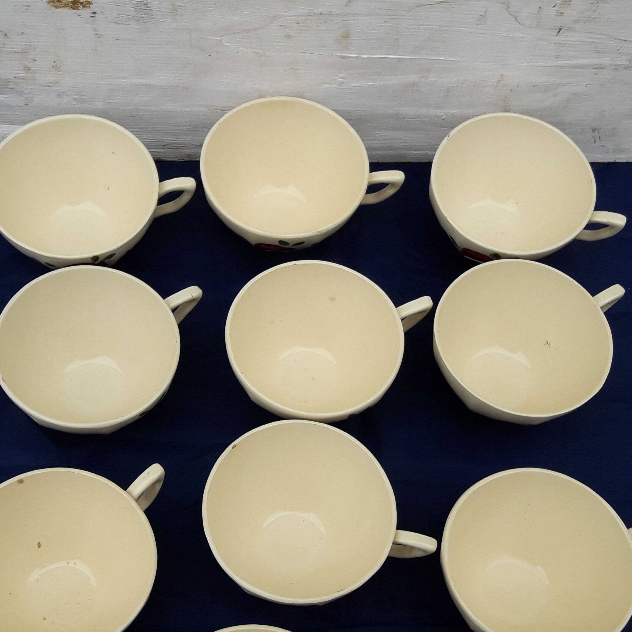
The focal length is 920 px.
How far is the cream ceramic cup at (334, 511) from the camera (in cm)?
49.6
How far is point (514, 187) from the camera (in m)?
0.54
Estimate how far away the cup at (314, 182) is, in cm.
57.0
